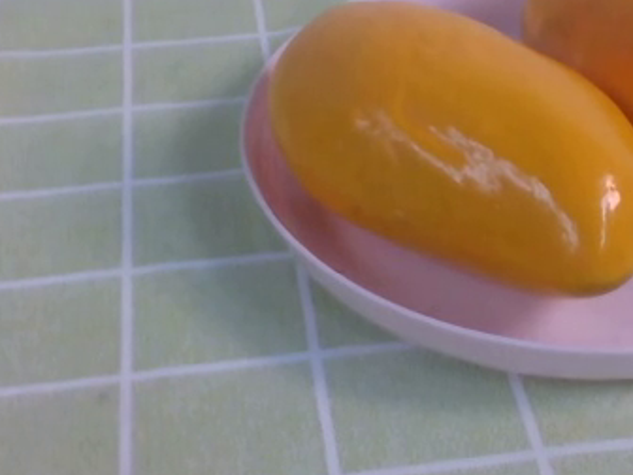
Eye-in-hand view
depth at point (91, 191) (inches) = 13.4
depth of point (615, 44) (inches) = 11.7
the fruits located at (460, 142) range from camera (inches) = 10.5
